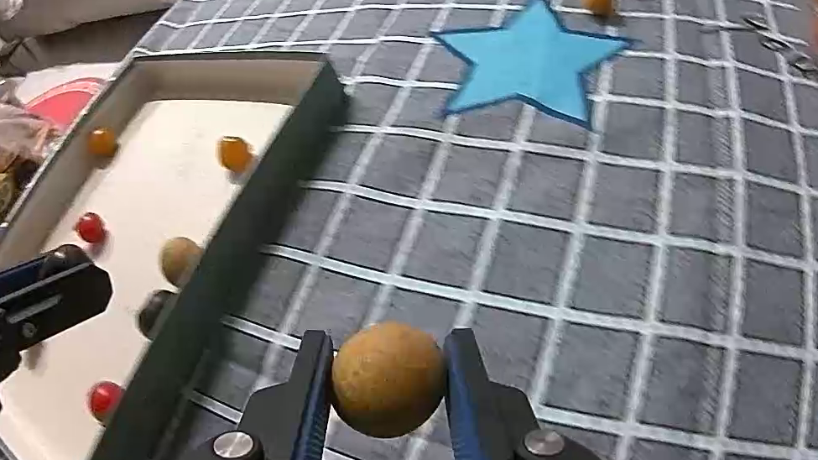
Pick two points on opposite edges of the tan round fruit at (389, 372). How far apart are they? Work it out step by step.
Actual size ~ 2.6 cm
Opposite edges: (389, 321), (389, 438)
Size in pixels = 438 - 321 = 117 px
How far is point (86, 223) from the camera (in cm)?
30.3
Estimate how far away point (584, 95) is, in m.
0.267
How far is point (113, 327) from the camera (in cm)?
26.7
